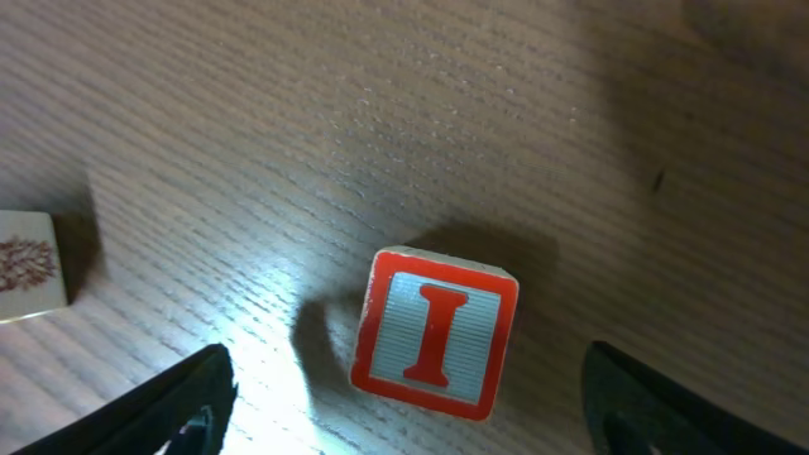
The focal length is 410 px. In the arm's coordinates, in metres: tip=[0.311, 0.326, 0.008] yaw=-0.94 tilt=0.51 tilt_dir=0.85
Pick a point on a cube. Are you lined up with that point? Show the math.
Cube: at (439, 307)
Spot straight below the gripper: (399, 376)
Error right in the picture ≈ 0.009 m
Error up in the picture ≈ 0.018 m
Picture right, in the arm's axes = (cos(yaw), sin(yaw)) = (cos(-0.94), sin(-0.94)) = (0.590, -0.808)
Picture up, in the arm's axes = (-sin(yaw), cos(yaw)) = (0.808, 0.590)
Move = error right × picture right + error up × picture up = 0.009 × (0.590, -0.808) + 0.018 × (0.808, 0.590) = (0.020, 0.003) m
Target = tip + move = (0.311, 0.326) + (0.020, 0.003) = (0.331, 0.329) m
Length of the move = √(0.020² + 0.003²) = 0.02022 m
Lined up (within 0.02 m)? 0.02022 ≥ 0.02, so no
